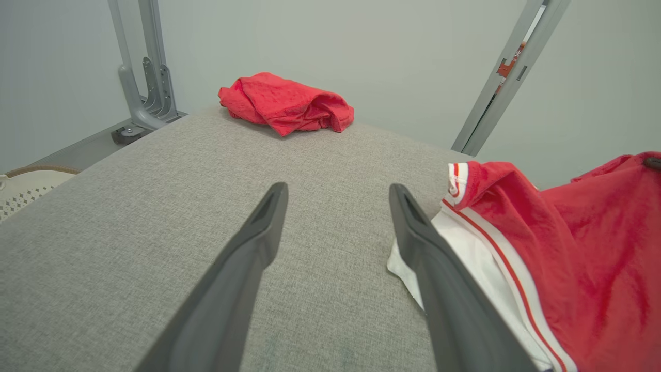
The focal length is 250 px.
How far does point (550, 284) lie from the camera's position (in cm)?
19.0

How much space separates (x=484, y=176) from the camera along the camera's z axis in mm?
207

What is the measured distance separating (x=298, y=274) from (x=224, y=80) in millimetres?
790

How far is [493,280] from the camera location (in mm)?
203

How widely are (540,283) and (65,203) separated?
40.8 cm

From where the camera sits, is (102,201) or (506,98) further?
(506,98)

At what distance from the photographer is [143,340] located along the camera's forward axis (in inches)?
5.87

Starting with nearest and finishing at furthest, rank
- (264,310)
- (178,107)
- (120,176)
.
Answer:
(264,310), (120,176), (178,107)

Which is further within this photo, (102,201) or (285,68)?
(285,68)

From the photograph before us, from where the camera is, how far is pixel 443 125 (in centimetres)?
69.6

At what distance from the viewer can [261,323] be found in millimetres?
167

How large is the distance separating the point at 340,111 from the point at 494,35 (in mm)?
450

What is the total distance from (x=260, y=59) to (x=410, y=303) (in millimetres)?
751

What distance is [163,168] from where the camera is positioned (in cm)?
26.6

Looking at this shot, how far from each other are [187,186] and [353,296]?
0.189 m

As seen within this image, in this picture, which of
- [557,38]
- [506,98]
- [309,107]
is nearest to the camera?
[309,107]

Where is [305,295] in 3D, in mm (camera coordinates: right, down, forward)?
(-17, 88, 184)

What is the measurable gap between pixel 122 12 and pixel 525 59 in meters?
1.056

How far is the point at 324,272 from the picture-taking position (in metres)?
0.200

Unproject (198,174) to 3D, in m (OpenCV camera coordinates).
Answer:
(-0.138, -0.002, 0.264)

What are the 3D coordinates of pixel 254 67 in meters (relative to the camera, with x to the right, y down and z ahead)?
(-0.227, -0.331, 0.757)

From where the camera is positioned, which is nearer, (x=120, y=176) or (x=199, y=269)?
(x=199, y=269)

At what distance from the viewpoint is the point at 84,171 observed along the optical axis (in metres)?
0.261
